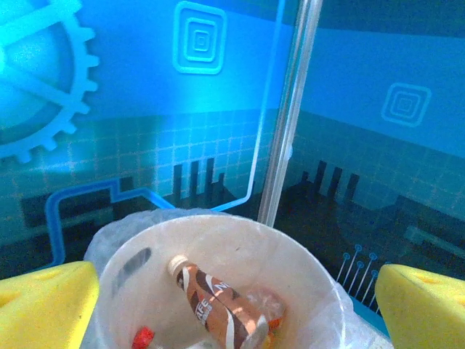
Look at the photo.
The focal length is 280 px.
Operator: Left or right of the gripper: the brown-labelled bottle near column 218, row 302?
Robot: Left
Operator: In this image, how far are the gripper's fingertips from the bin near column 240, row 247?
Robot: About 13.9 in
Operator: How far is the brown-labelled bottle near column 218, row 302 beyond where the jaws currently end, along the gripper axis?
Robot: About 6.5 in
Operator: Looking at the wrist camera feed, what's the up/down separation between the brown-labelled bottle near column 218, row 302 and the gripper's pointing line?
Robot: Down by 8.6 in
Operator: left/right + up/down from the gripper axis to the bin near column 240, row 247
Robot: Right by 0.2 in; down by 8.9 in
